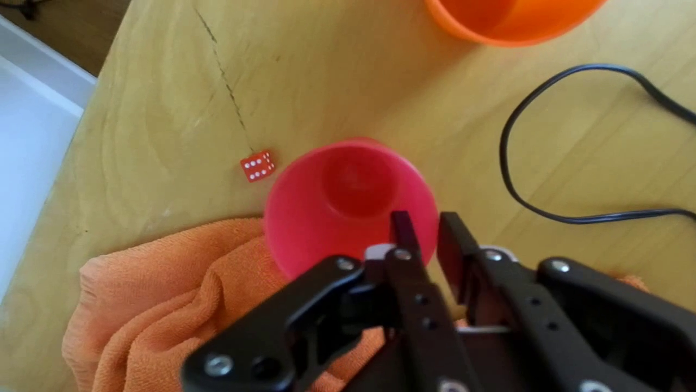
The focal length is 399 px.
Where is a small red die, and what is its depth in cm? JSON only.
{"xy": [259, 166], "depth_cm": 24.3}
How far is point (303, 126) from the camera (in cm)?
25.0
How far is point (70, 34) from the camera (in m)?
1.113
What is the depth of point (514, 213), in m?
0.256
